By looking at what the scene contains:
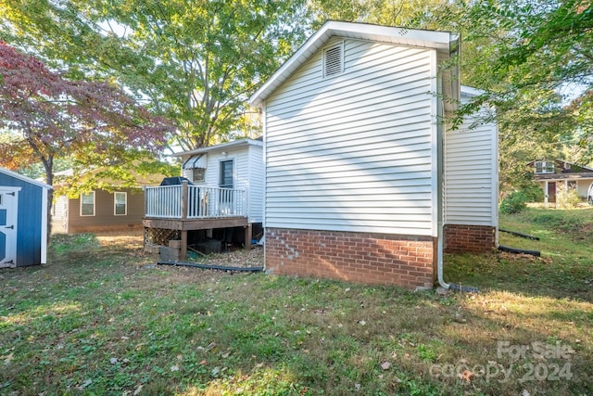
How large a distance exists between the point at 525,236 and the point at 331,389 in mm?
11486

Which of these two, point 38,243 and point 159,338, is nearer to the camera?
point 159,338

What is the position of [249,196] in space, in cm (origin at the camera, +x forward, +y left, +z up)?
(1071, 178, 7)

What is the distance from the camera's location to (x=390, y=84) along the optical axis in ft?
17.5

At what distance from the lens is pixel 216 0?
503 inches

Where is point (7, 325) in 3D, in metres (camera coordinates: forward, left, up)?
(3.91, 4.00, -1.77)

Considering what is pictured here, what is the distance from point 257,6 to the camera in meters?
13.6

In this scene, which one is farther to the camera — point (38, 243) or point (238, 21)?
point (238, 21)

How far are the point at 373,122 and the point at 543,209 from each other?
63.4 ft

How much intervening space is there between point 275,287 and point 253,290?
443 millimetres

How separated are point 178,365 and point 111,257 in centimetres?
795

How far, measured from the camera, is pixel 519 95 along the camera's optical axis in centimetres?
432

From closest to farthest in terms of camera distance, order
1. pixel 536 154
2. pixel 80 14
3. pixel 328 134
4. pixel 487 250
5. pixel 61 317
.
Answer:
pixel 61 317, pixel 328 134, pixel 487 250, pixel 80 14, pixel 536 154

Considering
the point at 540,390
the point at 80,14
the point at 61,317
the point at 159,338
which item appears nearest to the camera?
the point at 540,390

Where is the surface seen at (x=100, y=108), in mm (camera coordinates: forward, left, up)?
(8586, 5967, 2708)

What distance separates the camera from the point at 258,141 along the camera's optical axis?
10.8m

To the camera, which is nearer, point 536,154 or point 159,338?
point 159,338

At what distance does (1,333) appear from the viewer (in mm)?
3666

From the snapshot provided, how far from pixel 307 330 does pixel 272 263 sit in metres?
3.35

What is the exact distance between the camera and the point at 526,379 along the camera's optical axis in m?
2.49

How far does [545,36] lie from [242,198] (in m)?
9.18

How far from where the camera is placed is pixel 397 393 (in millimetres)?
2371

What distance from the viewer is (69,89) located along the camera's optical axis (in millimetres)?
7766
